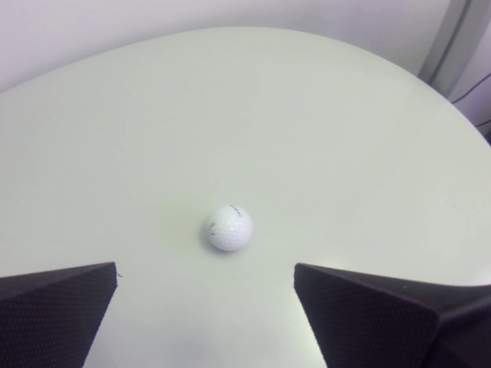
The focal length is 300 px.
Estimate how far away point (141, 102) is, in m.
0.390
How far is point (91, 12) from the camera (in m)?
0.398
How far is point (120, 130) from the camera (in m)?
0.369
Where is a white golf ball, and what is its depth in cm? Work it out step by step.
Location: (230, 226)
Edges: (213, 244), (246, 211)
Span in pixels = √((246 - 213)² + (244 - 211)²) = 47 px
True span ≈ 4.2 cm
Depth = focal length × true span / span in pixels = 300 × 4.2 / 47 = 26.8 cm
